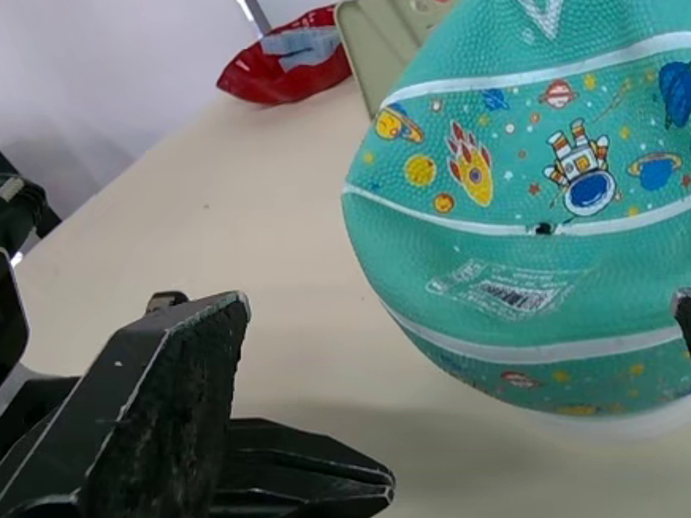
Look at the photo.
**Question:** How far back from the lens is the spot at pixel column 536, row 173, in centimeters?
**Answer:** 23.4 cm

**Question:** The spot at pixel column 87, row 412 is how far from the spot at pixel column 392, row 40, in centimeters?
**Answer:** 45.0 cm

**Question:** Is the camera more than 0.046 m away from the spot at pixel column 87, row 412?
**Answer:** Yes

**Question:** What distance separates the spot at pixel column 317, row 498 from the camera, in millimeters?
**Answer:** 149 mm

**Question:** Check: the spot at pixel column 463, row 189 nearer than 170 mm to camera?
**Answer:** No

